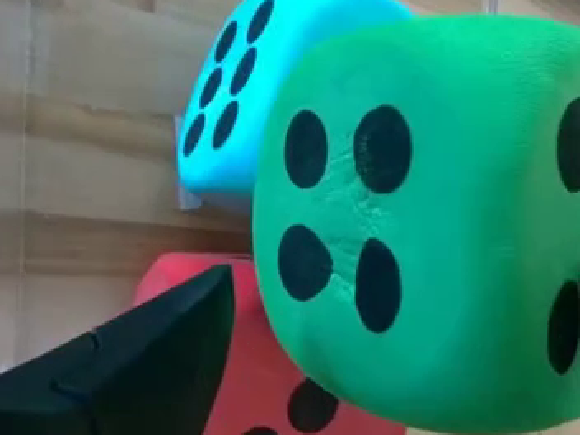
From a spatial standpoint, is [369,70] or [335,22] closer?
[369,70]

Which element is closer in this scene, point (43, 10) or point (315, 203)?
point (315, 203)

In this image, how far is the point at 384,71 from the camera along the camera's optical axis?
9.8 cm

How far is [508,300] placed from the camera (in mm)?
87

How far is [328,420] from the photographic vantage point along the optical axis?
0.533ft

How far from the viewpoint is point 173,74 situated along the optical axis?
233 mm

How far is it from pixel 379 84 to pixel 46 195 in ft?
0.53

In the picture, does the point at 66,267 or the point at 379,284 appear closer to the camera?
the point at 379,284

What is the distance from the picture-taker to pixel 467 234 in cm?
8.7

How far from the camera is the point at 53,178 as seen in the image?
0.22m

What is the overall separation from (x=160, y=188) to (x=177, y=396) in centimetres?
15.6

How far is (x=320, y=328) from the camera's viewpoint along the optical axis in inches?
4.44

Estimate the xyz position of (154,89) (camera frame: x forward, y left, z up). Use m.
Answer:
(0.230, 0.056, 0.054)

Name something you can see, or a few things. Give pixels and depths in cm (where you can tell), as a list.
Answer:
- teal die (261, 71)
- green die (463, 226): 8.7 cm

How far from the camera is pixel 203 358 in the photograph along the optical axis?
0.310 ft

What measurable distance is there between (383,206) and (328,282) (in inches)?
0.84

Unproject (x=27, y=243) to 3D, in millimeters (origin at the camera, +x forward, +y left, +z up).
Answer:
(217, 98, -9)
